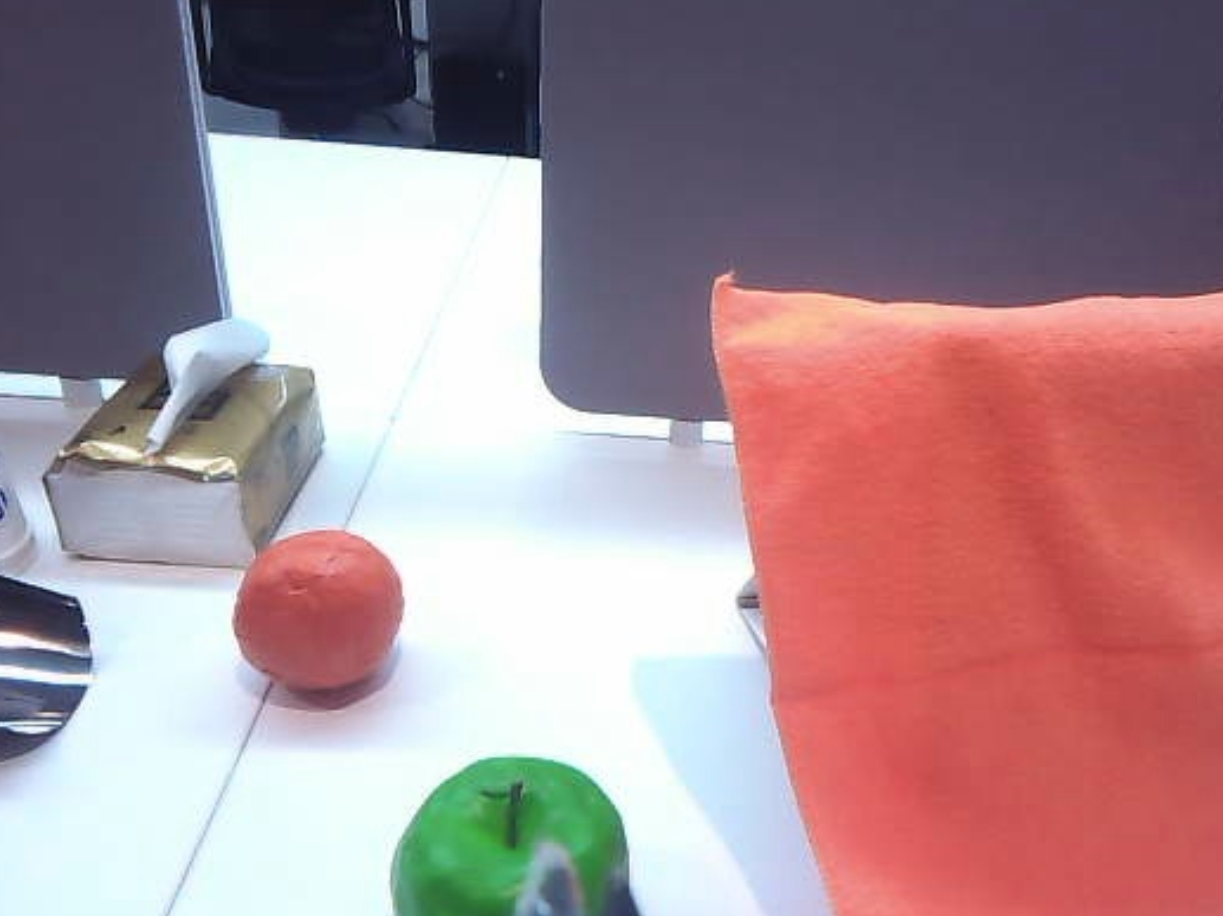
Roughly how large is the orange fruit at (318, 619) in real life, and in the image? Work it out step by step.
True size ~ 7.2 cm
Edge pixels: (318, 531), (318, 692)
Apparent size = 692 - 531 = 161 px
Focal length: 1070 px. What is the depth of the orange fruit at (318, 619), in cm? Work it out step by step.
Depth = focal length * true size / apparent size = 1070 * 7.2 / 161 = 47.9 cm
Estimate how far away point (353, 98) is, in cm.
300.5
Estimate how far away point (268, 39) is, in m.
2.94
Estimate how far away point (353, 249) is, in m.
1.02
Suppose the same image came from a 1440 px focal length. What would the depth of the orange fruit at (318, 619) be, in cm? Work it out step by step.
Depth = focal length * true size / apparent size = 1440 * 7.2 / 161 = 64.4 cm
